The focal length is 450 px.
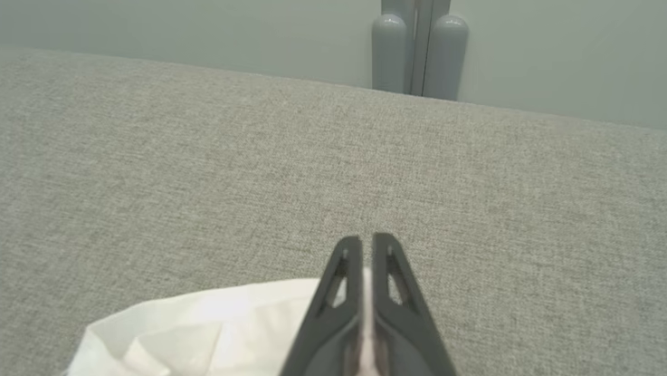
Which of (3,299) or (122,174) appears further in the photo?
(122,174)

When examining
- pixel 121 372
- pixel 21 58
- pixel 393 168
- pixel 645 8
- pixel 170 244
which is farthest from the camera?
pixel 645 8

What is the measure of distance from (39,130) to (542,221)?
0.243 metres

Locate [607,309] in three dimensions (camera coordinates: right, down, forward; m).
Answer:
(0.097, 0.043, 0.150)

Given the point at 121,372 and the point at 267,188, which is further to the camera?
the point at 267,188

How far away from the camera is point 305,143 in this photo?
0.709ft

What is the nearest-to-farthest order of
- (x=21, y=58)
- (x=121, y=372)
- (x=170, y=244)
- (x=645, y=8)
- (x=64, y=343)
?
(x=121, y=372)
(x=64, y=343)
(x=170, y=244)
(x=21, y=58)
(x=645, y=8)

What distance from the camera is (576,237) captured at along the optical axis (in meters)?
0.172

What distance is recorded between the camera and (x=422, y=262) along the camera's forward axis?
165 millimetres

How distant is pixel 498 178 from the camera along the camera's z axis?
0.198 meters

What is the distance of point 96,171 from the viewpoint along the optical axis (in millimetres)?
206

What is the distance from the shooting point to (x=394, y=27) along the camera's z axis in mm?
502

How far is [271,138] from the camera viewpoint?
8.64 inches

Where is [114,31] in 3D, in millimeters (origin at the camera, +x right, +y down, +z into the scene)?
(-283, -203, 597)

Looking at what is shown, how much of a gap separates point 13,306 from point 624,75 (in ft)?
1.868

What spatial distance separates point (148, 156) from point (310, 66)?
1.268ft

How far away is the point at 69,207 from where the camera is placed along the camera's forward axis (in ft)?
0.627

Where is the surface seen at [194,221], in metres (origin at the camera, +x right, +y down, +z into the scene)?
(-0.056, 0.014, 0.183)

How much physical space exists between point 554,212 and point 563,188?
0.056 ft

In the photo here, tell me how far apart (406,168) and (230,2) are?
0.413 metres

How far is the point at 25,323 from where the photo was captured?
0.156 m

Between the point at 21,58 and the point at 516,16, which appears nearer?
the point at 21,58

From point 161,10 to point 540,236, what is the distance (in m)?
0.536
